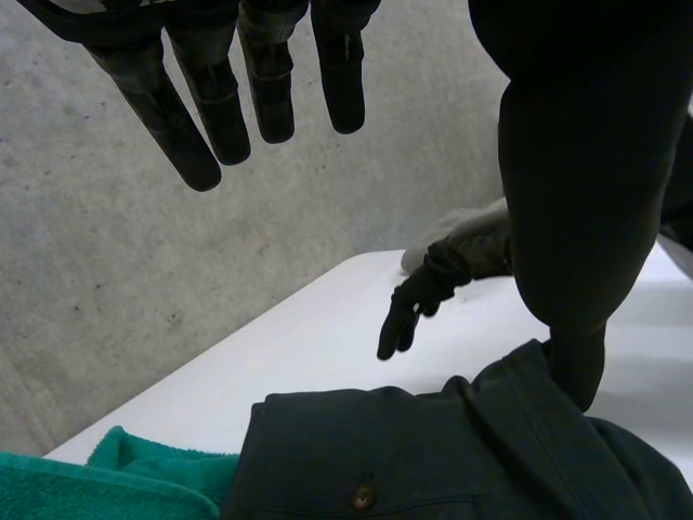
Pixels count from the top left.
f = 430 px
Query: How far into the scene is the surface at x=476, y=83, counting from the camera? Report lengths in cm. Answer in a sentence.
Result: The distance between the camera and the surface at x=476, y=83 comes out to 147.5 centimeters.
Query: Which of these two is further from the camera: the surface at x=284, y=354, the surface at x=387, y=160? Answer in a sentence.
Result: Measured from the camera, the farther of the surface at x=284, y=354 and the surface at x=387, y=160 is the surface at x=387, y=160.
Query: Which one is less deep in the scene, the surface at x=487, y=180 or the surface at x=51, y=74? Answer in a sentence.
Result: Between the surface at x=51, y=74 and the surface at x=487, y=180, the nearer to the camera turns out to be the surface at x=51, y=74.
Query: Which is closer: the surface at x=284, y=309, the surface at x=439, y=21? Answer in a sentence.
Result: The surface at x=284, y=309 and the surface at x=439, y=21 differ in depth, and the closer of them is the surface at x=284, y=309.
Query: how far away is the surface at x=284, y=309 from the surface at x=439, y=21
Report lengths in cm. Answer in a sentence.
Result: The surface at x=439, y=21 and the surface at x=284, y=309 are 105.6 centimeters apart.
